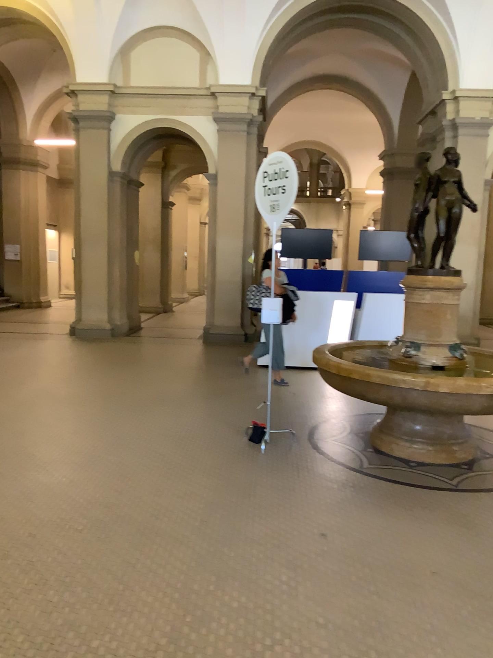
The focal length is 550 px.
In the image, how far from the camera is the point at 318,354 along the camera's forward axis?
4.62 metres

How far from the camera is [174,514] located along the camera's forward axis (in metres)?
3.36

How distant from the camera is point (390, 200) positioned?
4.97 m

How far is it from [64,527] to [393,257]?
3.37 meters

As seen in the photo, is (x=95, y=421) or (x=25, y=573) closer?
(x=25, y=573)

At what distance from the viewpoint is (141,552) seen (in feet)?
9.56

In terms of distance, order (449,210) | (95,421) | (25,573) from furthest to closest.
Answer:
1. (95,421)
2. (449,210)
3. (25,573)

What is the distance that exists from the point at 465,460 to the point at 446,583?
172 centimetres

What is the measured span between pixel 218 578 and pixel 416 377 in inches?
83.1

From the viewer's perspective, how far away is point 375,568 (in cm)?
284

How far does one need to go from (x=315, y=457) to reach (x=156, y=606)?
84.4 inches

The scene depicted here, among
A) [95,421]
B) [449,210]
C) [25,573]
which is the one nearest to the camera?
[25,573]

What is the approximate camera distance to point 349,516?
3406 millimetres

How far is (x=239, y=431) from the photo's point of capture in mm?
4992

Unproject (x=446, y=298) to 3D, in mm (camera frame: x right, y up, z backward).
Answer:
(1687, 198, -4574)

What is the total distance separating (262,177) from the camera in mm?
4723

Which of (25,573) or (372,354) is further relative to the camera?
(372,354)

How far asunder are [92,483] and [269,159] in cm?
293

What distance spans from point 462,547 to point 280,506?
43.2 inches

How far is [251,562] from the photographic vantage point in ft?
9.36

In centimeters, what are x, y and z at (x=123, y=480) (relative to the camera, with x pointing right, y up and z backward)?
(-85, -111, -382)

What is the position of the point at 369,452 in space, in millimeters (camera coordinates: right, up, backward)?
(1016, -1067, -4465)
